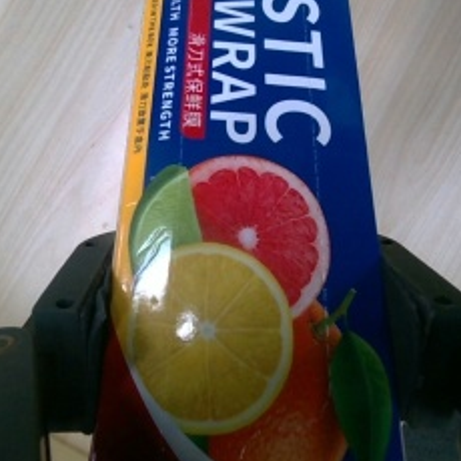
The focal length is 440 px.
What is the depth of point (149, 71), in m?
0.104
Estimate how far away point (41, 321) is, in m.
0.072
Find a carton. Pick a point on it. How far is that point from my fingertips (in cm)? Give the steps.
Where the fingertips would meet: pixel (229, 263), depth ≈ 11.4 cm
Carton: pixel (247, 383), depth ≈ 7.8 cm
Forward = object depth − fingertip depth = 7.8 − 11.4 = -3.6 cm
Right of the fingertips ≈ 0.0 cm
Down from the fingertips ≈ 1.9 cm
Total distance = √(forward² + right² + down²) = √((-3.6)² + 0.0² + 1.9²) = 4.1 cm
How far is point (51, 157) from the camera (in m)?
0.275
